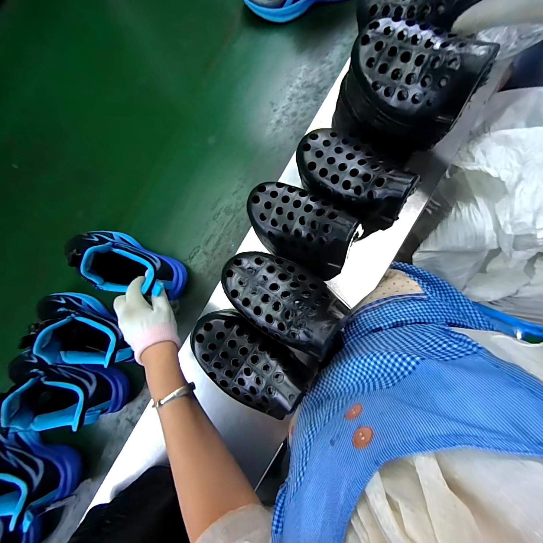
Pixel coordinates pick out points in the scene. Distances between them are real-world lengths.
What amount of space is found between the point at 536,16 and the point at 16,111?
95.0 cm

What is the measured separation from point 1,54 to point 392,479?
104.7cm

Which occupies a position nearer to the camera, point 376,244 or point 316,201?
point 316,201

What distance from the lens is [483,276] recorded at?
1.775ft

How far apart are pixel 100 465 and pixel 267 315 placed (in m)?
0.545

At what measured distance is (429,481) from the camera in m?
0.132

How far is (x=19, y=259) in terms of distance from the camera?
78.1 cm

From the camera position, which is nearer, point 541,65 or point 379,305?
point 379,305

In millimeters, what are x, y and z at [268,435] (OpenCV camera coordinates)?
(-5, 291, 452)

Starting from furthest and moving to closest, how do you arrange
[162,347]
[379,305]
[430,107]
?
1. [379,305]
2. [162,347]
3. [430,107]

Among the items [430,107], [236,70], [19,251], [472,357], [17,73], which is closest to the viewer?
[472,357]

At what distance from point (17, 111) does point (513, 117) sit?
3.641 ft

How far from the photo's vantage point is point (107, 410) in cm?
45.2

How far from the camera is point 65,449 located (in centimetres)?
47.3

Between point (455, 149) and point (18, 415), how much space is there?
801 mm

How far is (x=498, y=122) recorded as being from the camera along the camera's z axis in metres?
0.521

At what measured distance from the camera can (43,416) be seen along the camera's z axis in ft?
1.406

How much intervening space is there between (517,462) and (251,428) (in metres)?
0.404

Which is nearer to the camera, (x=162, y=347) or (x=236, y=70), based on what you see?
(x=162, y=347)

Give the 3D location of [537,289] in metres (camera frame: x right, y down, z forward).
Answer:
(0.594, 0.041, 0.567)

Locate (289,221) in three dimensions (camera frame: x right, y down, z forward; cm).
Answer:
(2.3, -6.5, 33.1)

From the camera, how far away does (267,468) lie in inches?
17.25

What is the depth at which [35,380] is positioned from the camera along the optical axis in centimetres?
40.7
